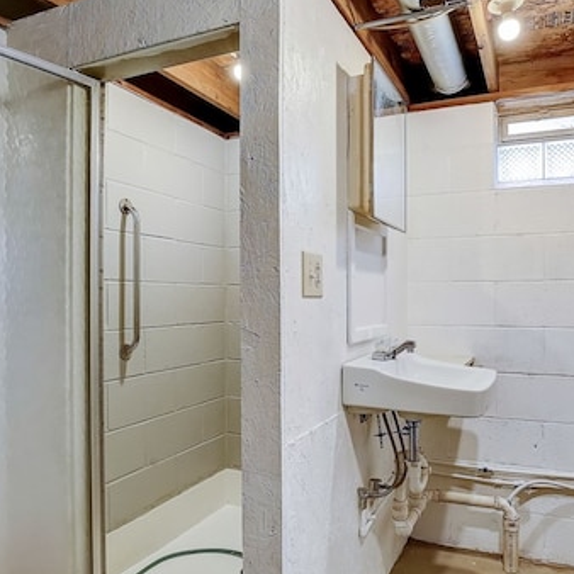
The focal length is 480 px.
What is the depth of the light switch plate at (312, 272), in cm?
141.5
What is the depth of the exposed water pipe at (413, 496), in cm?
195.2
